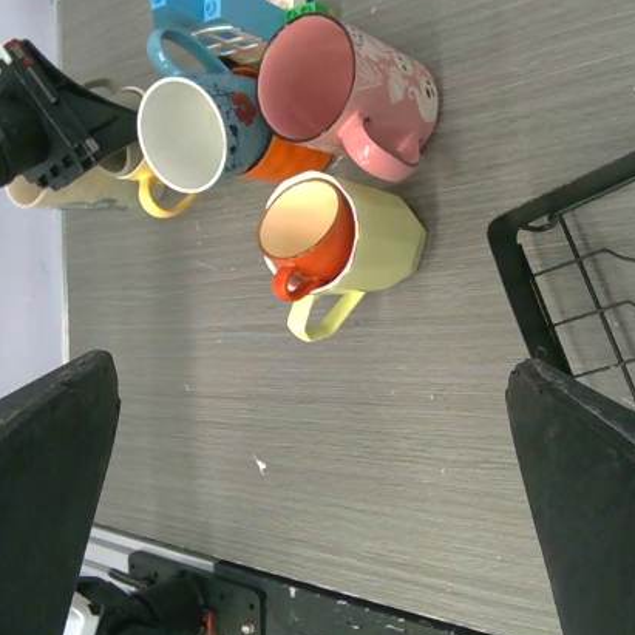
Would pulling the orange mug at (306, 224) toward the light blue cup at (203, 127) mean dragging it to the left in the image? yes
If the pink mug at (348, 93) and the light blue cup exchange spots in this image, where does the light blue cup sit relative to the pink mug at (348, 93), left or right? right
